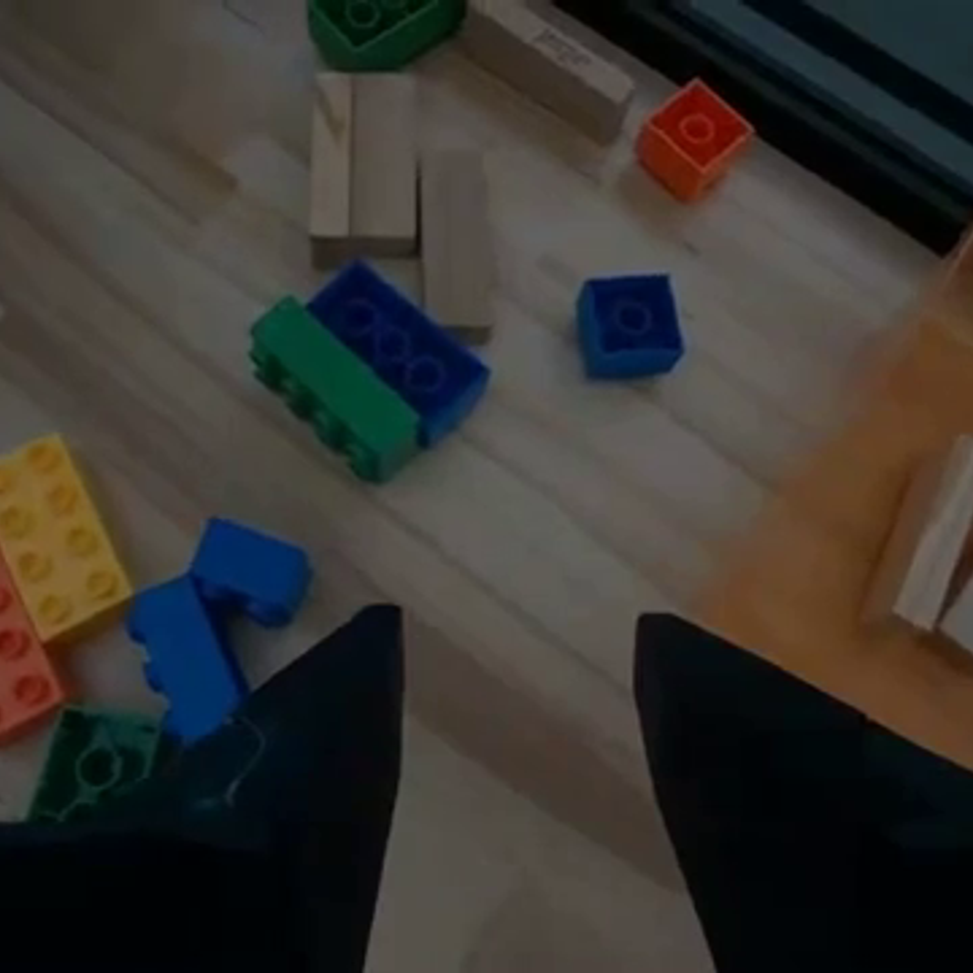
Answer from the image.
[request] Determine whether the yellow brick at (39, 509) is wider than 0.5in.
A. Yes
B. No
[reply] A
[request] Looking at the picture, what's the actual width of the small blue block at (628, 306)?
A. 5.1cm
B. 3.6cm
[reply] B
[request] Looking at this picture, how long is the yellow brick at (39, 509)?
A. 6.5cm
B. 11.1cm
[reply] A
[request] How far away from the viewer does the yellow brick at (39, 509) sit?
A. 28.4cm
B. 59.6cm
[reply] A
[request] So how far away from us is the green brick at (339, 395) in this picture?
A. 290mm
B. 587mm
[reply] A
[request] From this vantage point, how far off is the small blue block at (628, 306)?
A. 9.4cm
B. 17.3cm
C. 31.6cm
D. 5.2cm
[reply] C
